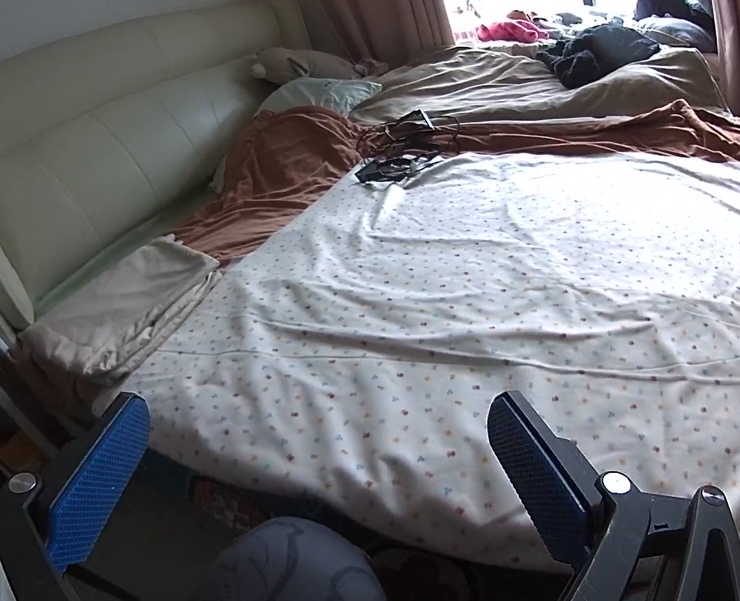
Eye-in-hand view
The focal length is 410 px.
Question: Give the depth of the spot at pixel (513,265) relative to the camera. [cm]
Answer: approximately 54.7 cm

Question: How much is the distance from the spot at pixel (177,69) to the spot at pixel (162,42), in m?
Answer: approximately 0.116 m

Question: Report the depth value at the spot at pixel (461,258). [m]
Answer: approximately 0.591 m

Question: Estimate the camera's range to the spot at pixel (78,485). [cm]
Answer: approximately 6.6 cm

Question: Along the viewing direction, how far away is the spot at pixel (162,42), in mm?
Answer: approximately 1027 mm

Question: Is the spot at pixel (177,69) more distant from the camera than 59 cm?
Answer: yes

